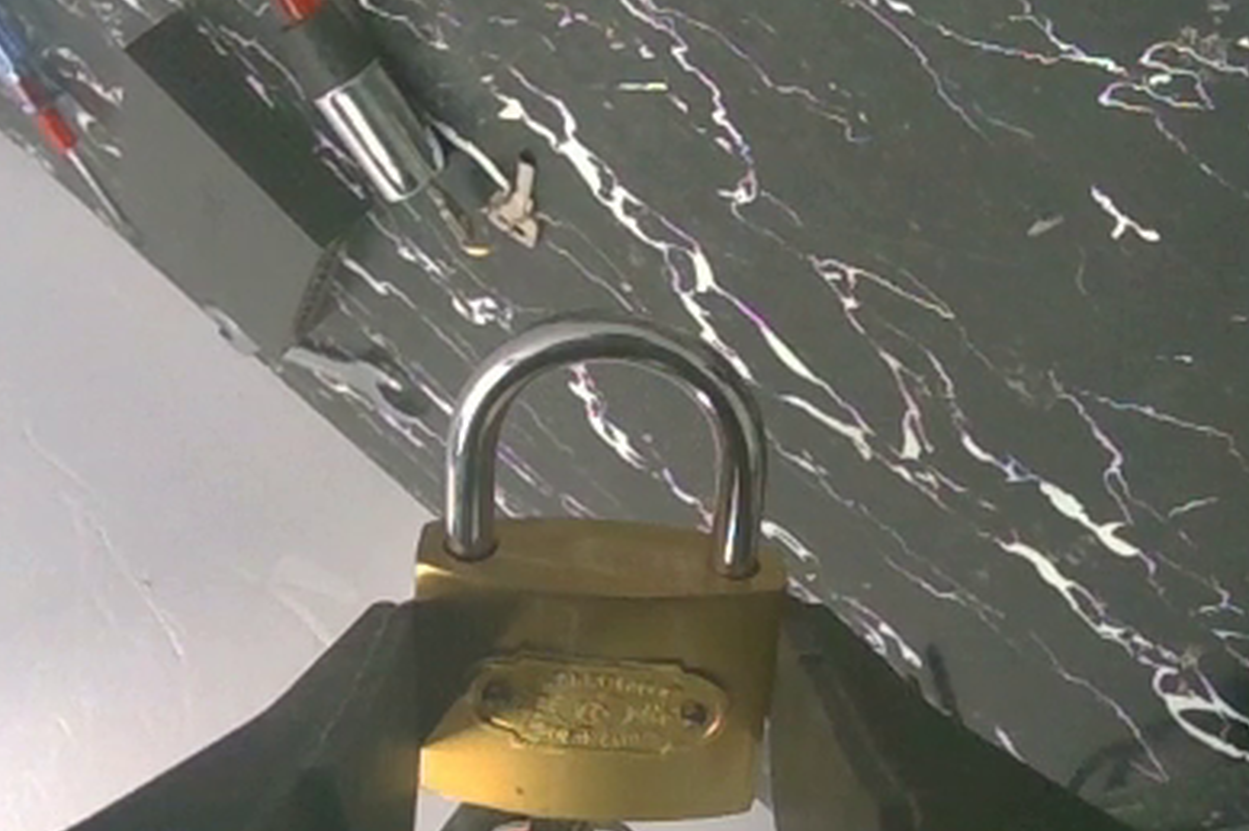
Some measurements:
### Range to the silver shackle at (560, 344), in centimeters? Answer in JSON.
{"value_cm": 12.9}

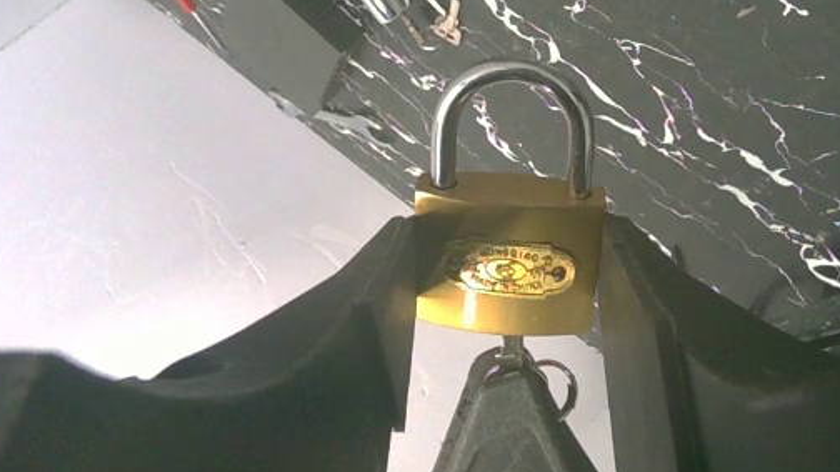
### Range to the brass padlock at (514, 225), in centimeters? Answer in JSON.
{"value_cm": 13.7}

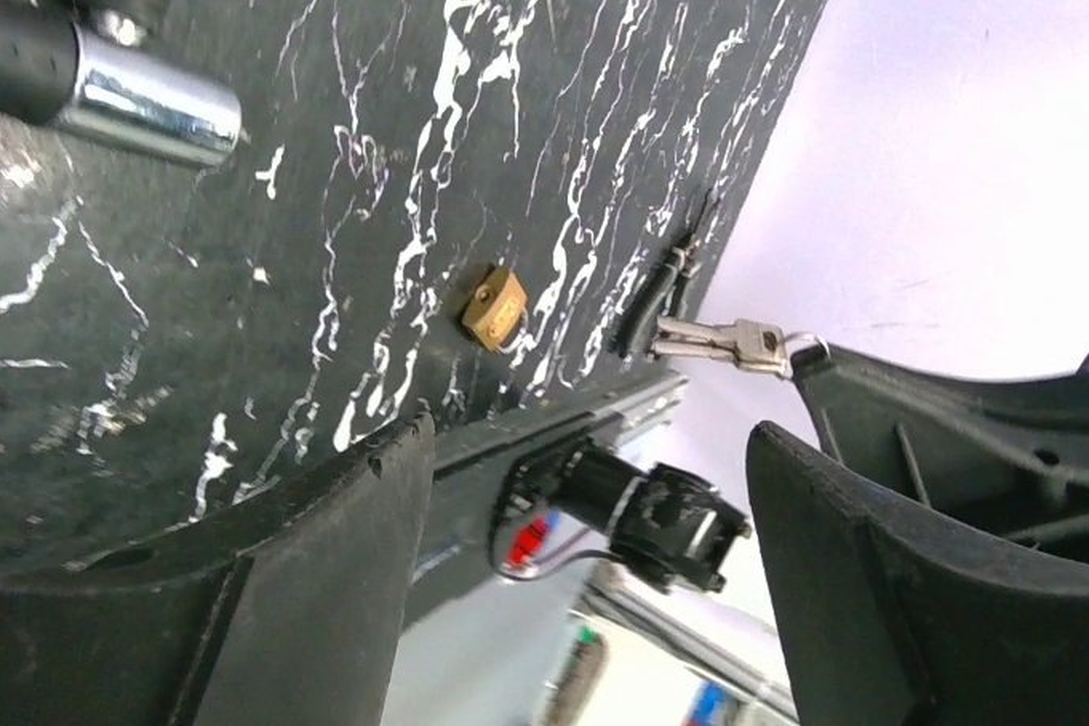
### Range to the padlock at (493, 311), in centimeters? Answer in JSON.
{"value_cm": 34.9}

